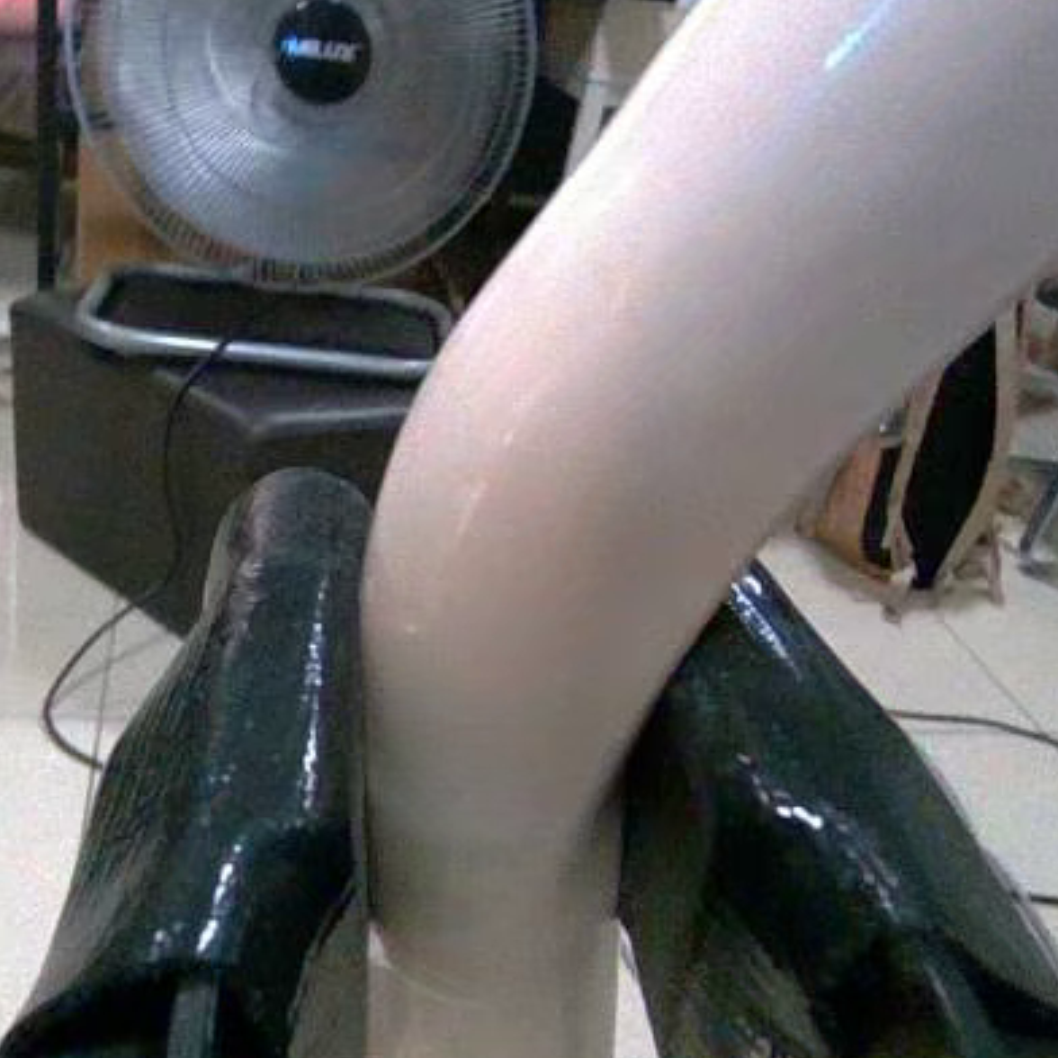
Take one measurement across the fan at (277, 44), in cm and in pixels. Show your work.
Actual size ≈ 41.8 cm
Endpoints: (68, 44), (533, 44)
Size in pixels = 533 - 68 = 465 px
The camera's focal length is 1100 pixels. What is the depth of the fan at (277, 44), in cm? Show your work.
Distance from the camera = focal length * actual size / size in pixels = 1100 * 41.8 / 465 = 98.9 cm
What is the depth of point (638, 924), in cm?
7.0
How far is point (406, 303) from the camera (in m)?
1.184
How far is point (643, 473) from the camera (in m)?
0.062
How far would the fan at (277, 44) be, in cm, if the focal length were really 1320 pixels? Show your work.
Distance from the camera = focal length * actual size / size in pixels = 1320 * 41.8 / 465 = 118.7 cm
